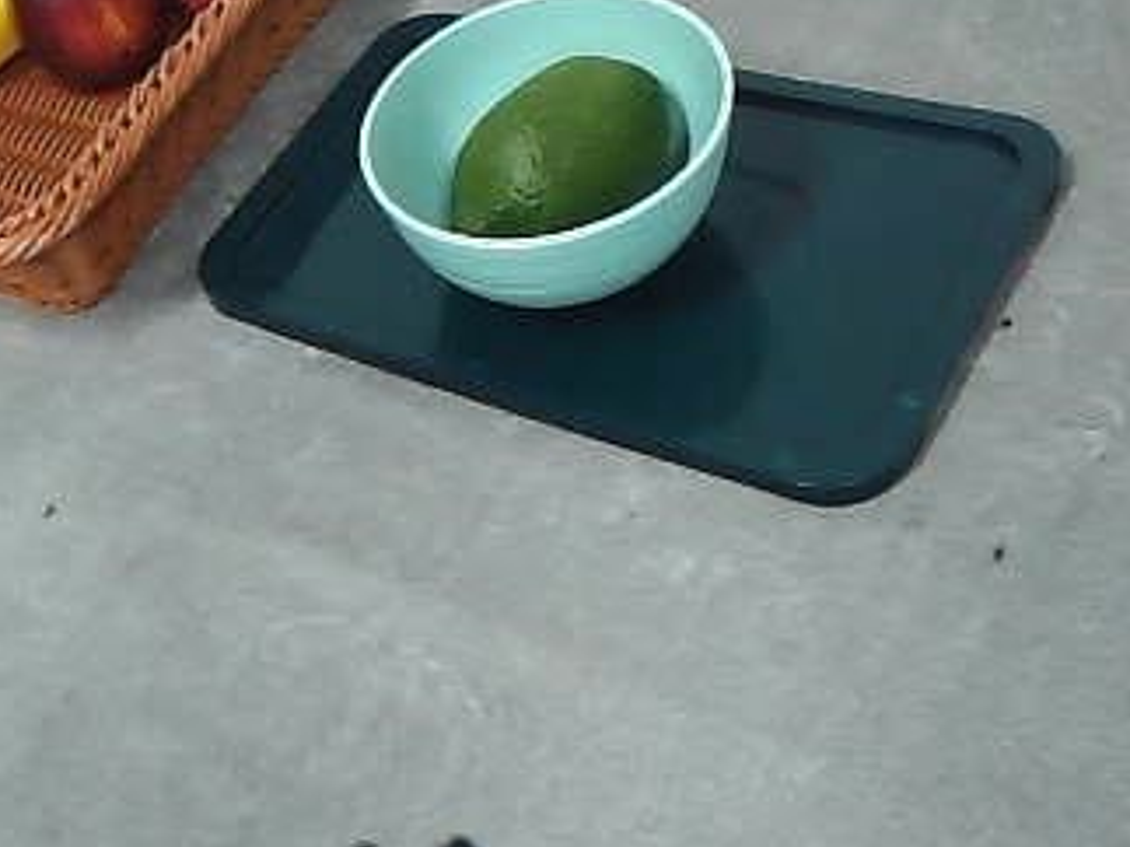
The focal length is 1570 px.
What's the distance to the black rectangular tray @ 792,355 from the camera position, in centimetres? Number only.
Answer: 49
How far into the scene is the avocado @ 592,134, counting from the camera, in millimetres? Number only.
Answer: 490
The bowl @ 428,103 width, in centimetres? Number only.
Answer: 12
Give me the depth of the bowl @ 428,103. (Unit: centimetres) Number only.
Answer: 53
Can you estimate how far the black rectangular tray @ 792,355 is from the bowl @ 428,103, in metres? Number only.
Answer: 0.15
